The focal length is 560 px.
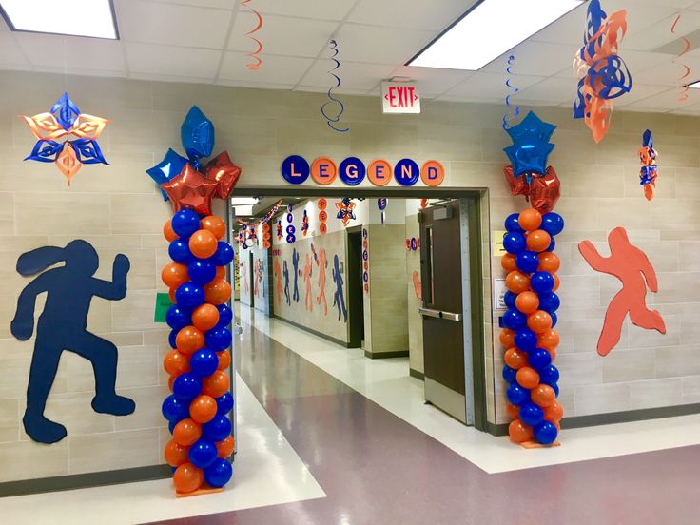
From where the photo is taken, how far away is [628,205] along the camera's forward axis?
5414 mm

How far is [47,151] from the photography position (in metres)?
3.11

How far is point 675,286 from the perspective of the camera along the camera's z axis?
5.54m

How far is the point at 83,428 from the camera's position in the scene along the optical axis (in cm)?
403

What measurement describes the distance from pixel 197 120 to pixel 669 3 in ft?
10.0

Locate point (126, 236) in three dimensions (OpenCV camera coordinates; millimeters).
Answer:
(-1655, -194, 4164)

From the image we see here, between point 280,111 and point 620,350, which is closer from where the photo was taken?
point 280,111

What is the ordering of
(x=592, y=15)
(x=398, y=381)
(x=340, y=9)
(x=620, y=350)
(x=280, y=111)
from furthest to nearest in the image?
(x=398, y=381) > (x=620, y=350) > (x=280, y=111) > (x=340, y=9) > (x=592, y=15)

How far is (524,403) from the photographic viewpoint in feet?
15.4

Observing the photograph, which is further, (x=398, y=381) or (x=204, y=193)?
(x=398, y=381)

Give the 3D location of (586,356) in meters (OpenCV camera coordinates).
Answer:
(2.21, 0.88, 5.25)

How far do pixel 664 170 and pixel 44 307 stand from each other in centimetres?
566

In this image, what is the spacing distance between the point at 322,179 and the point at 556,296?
2184 mm

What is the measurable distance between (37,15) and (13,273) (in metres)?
1.78

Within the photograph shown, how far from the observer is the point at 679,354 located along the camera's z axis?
5.54 m

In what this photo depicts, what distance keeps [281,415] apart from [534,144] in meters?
3.60

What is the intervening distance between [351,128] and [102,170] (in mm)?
1967

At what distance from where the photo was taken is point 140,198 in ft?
13.8

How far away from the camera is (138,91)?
4.20 metres

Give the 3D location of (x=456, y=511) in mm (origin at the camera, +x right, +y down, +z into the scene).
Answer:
(661, 1551, 3500)

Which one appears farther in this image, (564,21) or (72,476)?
(72,476)

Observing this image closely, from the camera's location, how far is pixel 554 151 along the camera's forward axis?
5.21 meters

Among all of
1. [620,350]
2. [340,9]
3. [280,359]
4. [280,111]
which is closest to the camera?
[340,9]
